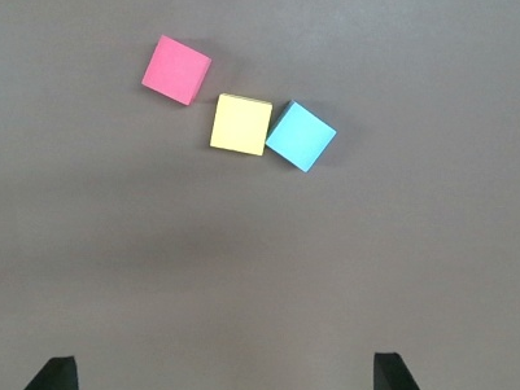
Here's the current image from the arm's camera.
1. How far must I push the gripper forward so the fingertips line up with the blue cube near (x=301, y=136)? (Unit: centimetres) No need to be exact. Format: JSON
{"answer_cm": 43}
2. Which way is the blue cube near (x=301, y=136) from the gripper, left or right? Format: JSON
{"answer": "right"}
